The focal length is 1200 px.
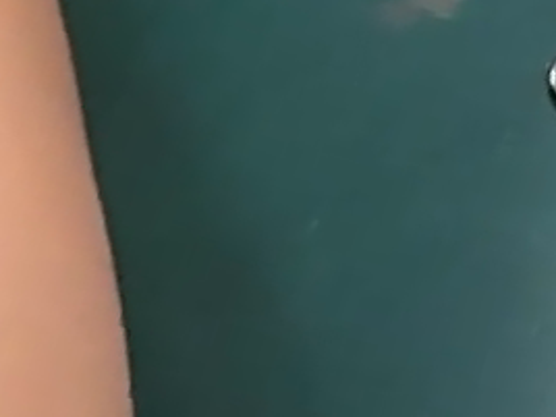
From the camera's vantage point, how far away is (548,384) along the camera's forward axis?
8.94 inches

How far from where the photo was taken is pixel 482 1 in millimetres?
289

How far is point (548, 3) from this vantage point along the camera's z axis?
0.282m

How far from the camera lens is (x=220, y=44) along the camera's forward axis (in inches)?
11.37
